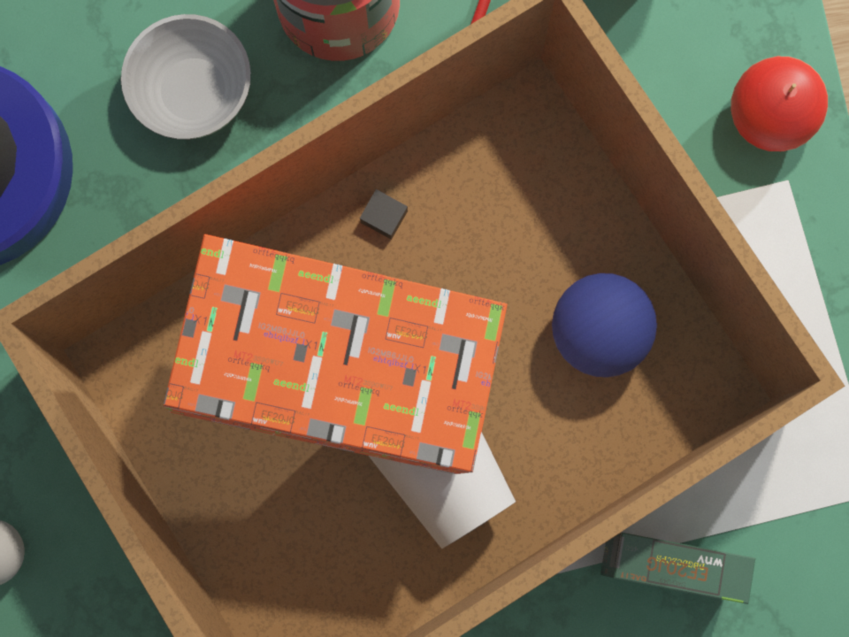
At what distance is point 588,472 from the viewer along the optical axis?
902 millimetres

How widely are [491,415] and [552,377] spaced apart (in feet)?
0.16

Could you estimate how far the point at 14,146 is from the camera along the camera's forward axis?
90.1 centimetres

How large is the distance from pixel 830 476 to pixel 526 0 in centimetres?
36.8

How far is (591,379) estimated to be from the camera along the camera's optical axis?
911 mm

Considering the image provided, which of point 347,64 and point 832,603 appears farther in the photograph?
point 347,64

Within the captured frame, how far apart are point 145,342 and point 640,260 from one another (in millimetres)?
336

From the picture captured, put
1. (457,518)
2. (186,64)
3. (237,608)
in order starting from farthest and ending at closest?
1. (186,64)
2. (237,608)
3. (457,518)

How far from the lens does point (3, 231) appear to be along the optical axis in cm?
89.7

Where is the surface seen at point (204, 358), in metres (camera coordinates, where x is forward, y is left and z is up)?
(0.758, 0.121, -0.022)

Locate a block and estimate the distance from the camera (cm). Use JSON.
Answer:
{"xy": [384, 214], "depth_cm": 91.5}

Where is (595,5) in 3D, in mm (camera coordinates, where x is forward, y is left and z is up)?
(956, -119, 218)

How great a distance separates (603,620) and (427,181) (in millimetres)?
313

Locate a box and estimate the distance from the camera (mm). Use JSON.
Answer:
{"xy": [335, 356], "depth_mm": 767}

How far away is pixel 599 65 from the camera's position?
83.5 centimetres

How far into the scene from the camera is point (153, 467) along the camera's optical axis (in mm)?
904

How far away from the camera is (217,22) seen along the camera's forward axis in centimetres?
92.2

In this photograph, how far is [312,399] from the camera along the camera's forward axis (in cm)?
76.3

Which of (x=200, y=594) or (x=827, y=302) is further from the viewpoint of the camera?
(x=827, y=302)
